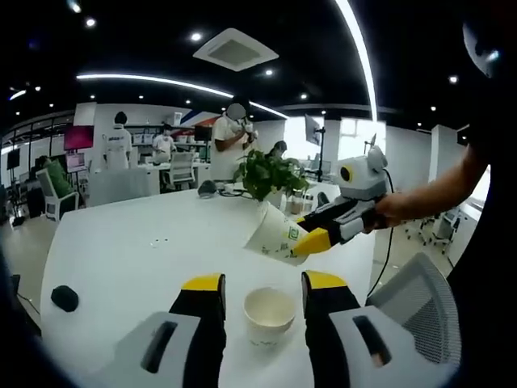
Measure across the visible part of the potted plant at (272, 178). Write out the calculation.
Actual span: about 36.3 cm
Edges: (238, 169), (305, 188)
Span in pixels = sqrt((305 - 238)^2 + (188 - 169)^2) = 70 px
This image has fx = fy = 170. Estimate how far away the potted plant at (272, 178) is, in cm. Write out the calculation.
Depth = focal length * actual span / span in pixels = 170 * 36.3 / 70 = 88.2 cm
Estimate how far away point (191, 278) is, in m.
0.359
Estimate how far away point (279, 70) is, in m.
2.995
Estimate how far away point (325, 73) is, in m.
2.800
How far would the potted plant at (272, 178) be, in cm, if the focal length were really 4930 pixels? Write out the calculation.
Depth = focal length * actual span / span in pixels = 4930 * 36.3 / 70 = 2556.6 cm
